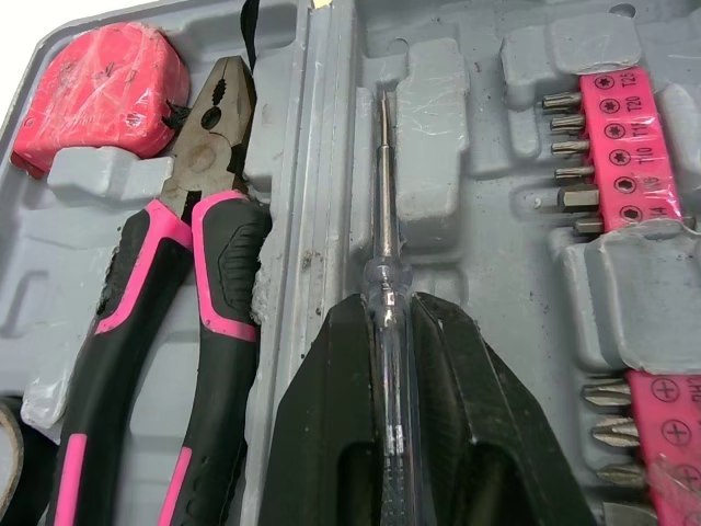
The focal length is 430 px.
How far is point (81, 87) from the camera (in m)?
0.159
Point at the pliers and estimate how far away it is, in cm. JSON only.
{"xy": [209, 285], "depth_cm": 11.2}
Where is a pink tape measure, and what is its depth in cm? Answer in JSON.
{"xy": [92, 81], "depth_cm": 15.9}
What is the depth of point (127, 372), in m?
0.117
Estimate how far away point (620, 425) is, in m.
0.087
